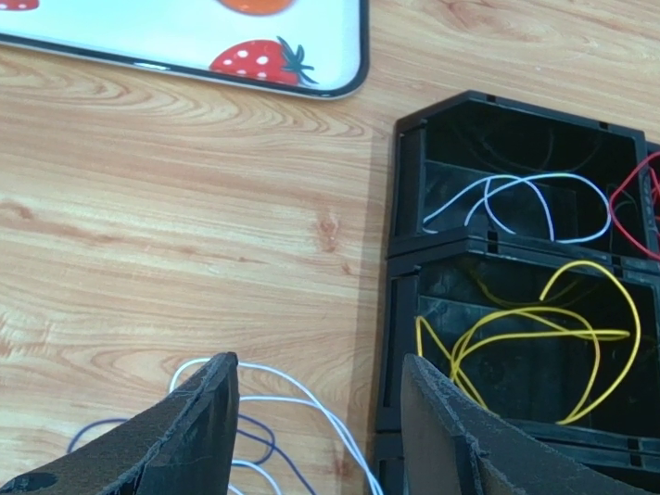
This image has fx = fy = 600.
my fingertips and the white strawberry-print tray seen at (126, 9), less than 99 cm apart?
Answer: Yep.
